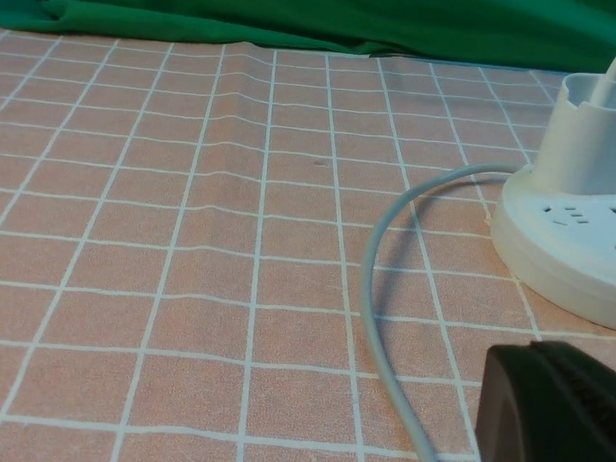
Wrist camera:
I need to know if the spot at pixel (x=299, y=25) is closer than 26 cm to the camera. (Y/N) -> N
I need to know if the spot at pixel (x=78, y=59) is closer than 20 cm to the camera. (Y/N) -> N
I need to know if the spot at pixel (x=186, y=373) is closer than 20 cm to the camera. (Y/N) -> N
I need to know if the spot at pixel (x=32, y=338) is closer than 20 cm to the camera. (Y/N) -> N
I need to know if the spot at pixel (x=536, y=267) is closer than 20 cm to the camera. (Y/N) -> N
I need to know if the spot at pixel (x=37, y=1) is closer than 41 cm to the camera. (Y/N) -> N
